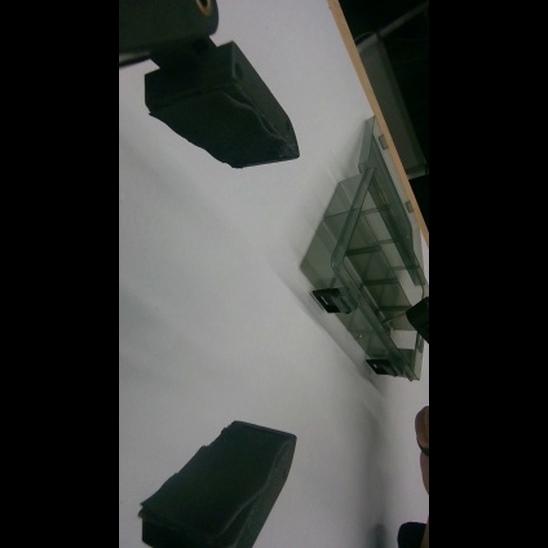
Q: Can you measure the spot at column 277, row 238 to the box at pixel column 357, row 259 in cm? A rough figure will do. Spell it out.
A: eleven centimetres
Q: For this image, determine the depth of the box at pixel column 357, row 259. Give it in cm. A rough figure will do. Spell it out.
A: twenty-nine centimetres
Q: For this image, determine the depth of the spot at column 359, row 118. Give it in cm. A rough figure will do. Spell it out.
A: thirty-six centimetres
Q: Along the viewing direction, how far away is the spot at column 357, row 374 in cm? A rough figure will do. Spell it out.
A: twenty-nine centimetres
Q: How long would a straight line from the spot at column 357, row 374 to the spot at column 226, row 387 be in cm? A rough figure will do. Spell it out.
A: seventeen centimetres
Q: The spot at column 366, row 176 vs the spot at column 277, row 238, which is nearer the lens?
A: the spot at column 277, row 238
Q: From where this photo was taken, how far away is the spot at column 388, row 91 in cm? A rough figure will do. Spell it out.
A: one hundred forty-eight centimetres
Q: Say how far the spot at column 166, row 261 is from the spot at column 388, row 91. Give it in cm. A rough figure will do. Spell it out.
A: one hundred seventy-seven centimetres
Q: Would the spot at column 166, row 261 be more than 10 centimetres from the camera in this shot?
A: yes
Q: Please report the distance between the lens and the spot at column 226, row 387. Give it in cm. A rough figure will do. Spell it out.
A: seventeen centimetres
